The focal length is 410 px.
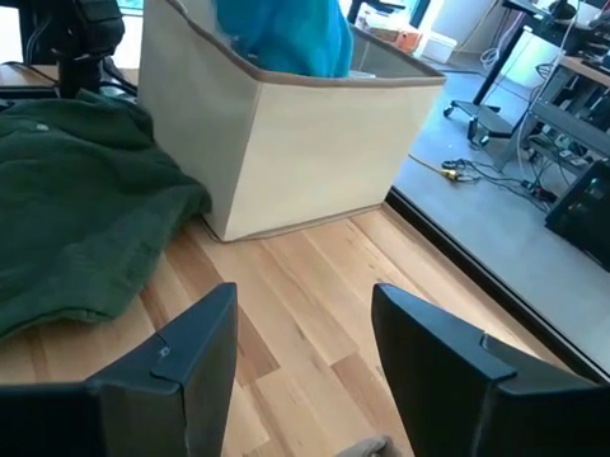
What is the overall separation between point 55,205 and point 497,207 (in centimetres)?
285.6

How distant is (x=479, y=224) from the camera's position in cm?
258.5

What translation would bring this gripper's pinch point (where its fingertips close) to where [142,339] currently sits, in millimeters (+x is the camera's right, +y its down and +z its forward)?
(-147, 80, 246)

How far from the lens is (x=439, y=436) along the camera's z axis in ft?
0.249

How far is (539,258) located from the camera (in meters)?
2.481

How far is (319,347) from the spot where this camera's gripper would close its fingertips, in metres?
0.318

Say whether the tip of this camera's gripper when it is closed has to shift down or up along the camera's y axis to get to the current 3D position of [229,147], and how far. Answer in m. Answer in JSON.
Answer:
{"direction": "up", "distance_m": 0.103}

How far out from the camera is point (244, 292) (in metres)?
0.434

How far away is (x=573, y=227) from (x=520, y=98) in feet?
5.873

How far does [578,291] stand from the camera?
234.0 cm

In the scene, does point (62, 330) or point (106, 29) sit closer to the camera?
point (62, 330)

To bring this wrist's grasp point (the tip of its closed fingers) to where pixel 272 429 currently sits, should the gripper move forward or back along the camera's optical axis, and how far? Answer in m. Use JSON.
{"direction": "forward", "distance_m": 0.224}

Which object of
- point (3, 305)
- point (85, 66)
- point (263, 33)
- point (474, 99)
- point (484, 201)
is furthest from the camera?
point (474, 99)

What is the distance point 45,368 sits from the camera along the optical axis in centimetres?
30.8

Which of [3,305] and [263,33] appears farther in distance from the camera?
[263,33]

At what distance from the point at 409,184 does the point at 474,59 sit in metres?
3.589

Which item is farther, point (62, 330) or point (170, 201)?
point (170, 201)

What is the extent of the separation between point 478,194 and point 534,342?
8.373 ft

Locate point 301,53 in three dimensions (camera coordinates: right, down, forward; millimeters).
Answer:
(-4, -178, 421)

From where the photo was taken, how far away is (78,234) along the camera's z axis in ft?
1.278

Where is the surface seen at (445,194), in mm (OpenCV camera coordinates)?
(902, -218, 2742)

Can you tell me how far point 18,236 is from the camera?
14.58 inches

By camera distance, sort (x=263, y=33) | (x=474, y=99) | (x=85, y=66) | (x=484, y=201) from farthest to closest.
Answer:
(x=474, y=99) > (x=484, y=201) > (x=85, y=66) > (x=263, y=33)

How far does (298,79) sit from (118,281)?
0.778 feet

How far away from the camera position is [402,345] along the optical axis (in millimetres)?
89

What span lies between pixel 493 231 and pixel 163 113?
2.429 m

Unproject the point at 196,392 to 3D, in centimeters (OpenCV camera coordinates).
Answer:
(-1.7, 2.6, 6.2)
